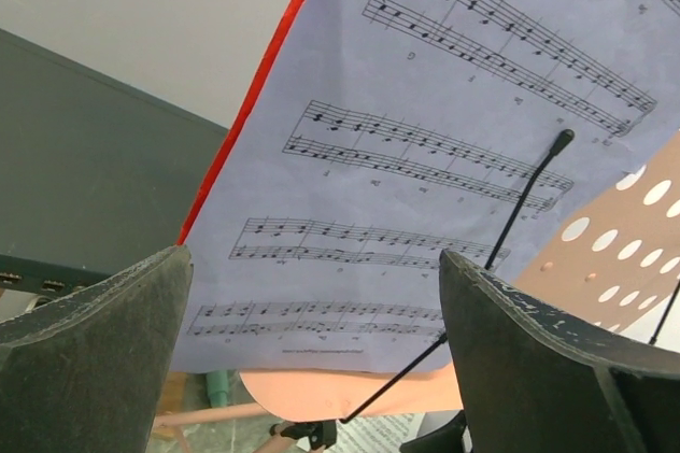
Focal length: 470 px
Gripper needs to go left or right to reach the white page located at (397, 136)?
Right

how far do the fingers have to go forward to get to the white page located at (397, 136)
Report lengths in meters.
0.050 metres

